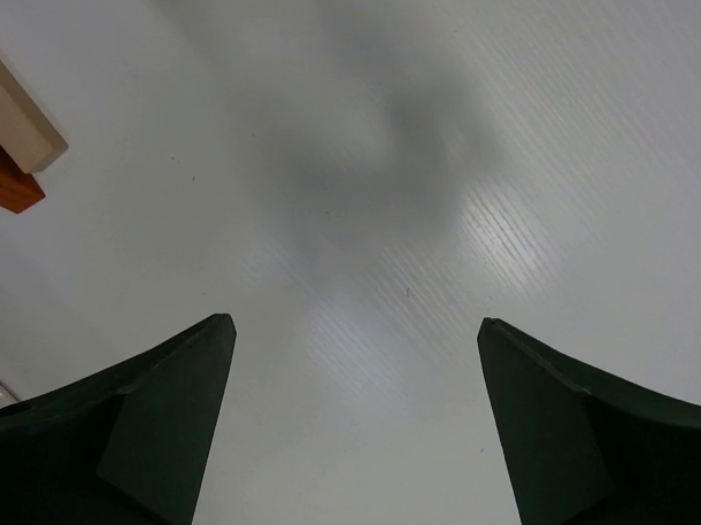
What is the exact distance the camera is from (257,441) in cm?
35.5

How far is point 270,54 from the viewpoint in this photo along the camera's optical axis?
0.878 ft

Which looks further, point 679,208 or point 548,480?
point 679,208

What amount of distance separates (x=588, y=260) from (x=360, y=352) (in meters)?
0.161

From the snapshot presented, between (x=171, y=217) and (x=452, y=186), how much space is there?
187 mm

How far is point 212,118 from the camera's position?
0.932 ft

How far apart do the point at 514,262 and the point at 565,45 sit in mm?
127

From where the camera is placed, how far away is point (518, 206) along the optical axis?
0.274 m

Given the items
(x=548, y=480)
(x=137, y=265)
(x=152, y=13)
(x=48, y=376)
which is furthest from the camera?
(x=48, y=376)

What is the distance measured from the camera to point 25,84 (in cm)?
29.4

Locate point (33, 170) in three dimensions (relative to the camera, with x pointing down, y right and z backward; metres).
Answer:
(-0.061, -0.210, -0.302)

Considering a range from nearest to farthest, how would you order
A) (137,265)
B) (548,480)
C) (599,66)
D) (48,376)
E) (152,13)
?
(548,480) → (599,66) → (152,13) → (137,265) → (48,376)

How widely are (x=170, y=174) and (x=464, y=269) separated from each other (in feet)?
0.663

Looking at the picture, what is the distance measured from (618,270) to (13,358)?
0.450 meters

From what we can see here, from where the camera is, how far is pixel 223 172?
293mm

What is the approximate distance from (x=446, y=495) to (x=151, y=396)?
1.044 feet

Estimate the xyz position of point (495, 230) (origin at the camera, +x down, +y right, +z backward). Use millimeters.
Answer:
(-20, 91, -280)

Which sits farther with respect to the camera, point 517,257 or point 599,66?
point 517,257

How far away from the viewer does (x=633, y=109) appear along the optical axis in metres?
0.249

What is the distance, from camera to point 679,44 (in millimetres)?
236

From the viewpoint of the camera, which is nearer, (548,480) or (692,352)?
(548,480)

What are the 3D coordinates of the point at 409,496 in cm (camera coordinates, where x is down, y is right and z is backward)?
(18.4, 4.7, -35.2)

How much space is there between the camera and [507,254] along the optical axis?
0.283 metres
